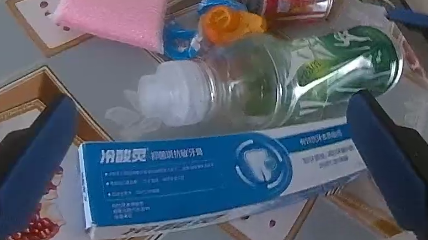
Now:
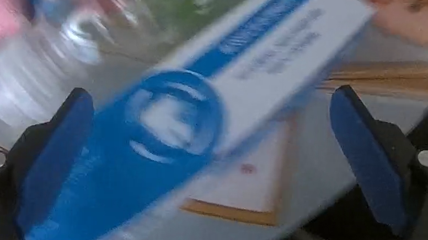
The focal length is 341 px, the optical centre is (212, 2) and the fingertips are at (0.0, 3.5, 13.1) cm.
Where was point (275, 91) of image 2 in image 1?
[318, 179]
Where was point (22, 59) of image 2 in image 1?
[196, 79]
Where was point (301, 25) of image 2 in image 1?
[342, 149]
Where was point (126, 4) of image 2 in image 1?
[281, 94]
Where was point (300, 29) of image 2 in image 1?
[341, 151]
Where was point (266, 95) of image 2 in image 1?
[313, 178]
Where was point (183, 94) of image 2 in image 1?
[272, 153]
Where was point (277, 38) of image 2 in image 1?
[328, 150]
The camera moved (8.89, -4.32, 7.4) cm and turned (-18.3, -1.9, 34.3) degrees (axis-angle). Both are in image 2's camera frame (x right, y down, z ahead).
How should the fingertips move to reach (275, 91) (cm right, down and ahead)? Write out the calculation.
Same point in image 1: (318, 179)
Lens distortion: too large to triangulate
Depth ≈ 13.4 cm
Right of the camera ≈ 2.6 cm
Down from the camera ≈ 3.7 cm
Offset = (right, down, depth) - fingertips = (2.6, 3.7, 13.4) - (0.0, 3.5, 13.1) = (2.6, 0.2, 0.3) cm
Would closing now pinch that exact spot? maybe
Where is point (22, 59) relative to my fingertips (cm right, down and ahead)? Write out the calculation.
Same point in image 1: (196, 79)
Lens distortion: too large to triangulate
Depth ≈ 12.9 cm
Right of the camera ≈ -8.2 cm
Down from the camera ≈ 2.5 cm
Offset = (right, down, depth) - fingertips = (-8.2, 2.5, 12.9) - (0.0, 3.5, 13.1) = (-8.2, -1.0, -0.2) cm
Would closing now pinch that exact spot? no
